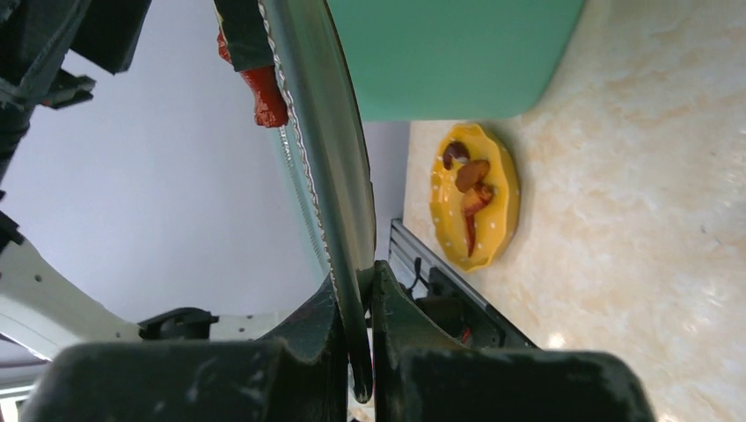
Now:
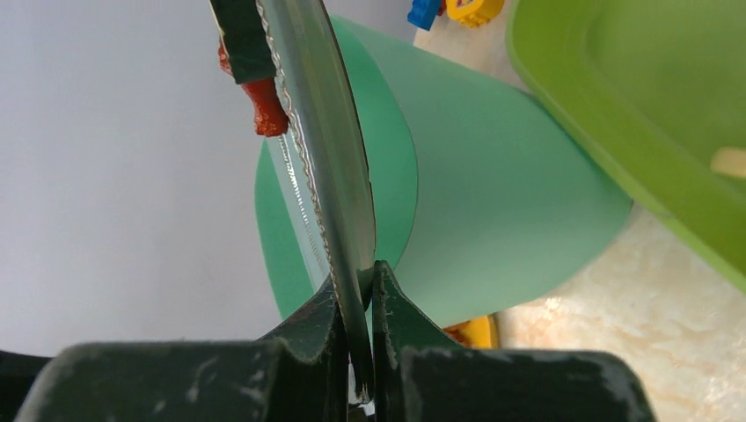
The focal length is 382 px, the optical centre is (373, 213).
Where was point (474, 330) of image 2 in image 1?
[493, 172]
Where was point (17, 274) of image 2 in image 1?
[137, 196]
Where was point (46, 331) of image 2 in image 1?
[159, 248]
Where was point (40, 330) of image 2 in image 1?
[156, 247]
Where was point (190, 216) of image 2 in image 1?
[256, 147]
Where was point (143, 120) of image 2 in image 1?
[212, 65]
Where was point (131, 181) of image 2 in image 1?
[208, 116]
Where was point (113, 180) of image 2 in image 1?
[195, 116]
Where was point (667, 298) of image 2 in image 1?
[642, 18]
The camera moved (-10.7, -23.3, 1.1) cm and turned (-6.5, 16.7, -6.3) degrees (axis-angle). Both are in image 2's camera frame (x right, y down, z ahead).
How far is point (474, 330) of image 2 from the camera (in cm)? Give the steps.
Match in image 1: (493, 172)
Lens distortion: small
Corrected for the turn = (493, 172) rotated by (6.5, -16.7, 6.3) degrees = (385, 137)
Parallax in y = 137 − 330 = -193 px
Pixels from centre = 137 − 213 = -76 px
Depth = (focal length × move down − pixels from centre × move ahead) ÷ parallax = (382 × (-23.3) − (-76) × 1.1) ÷ (-193) = (-8900.6 − (-83.6)) ÷ (-193) = -8817 ÷ (-193) = 45.7 cm
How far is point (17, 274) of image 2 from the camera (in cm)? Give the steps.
Match in image 1: (137, 196)
Lens distortion: small
Corrected for the turn = (137, 196) rotated by (6.5, -16.7, 6.3) degrees = (-57, 100)
Parallax in y = 100 − 274 = -174 px
Pixels from centre = 100 − 213 = -113 px
Depth = (focal length × move down − pixels from centre × move ahead) ÷ parallax = (382 × (-23.3) − (-113) × 1.1) ÷ (-174) = (-8900.6 − (-124.3)) ÷ (-174) = -8776.3 ÷ (-174) = 50.4 cm
